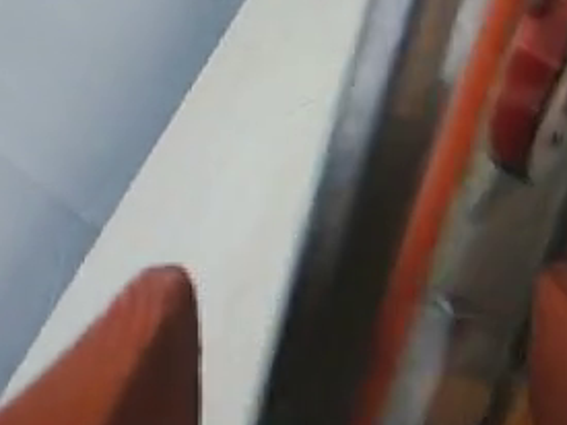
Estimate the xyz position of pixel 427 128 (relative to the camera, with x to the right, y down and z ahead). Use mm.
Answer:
(15, -8, 103)

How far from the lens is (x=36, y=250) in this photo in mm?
784

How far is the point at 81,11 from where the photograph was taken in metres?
0.789

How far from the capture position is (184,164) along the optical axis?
2.471ft

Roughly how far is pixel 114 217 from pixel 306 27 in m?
0.201

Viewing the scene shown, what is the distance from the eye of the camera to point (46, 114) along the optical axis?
777 millimetres

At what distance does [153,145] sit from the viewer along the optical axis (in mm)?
847

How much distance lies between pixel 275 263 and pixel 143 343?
20.47 inches

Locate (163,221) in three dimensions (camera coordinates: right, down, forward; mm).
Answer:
(-83, 6, 723)

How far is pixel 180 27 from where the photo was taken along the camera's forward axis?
2.807 feet

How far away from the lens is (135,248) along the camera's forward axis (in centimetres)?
72.6

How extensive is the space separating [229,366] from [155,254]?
0.139 meters

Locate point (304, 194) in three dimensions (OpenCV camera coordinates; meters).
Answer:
(0.013, -0.011, 0.638)

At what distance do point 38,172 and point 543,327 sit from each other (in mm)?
700

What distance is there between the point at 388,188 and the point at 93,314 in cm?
62.3

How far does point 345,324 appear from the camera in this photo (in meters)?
0.112

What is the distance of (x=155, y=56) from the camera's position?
0.840 m
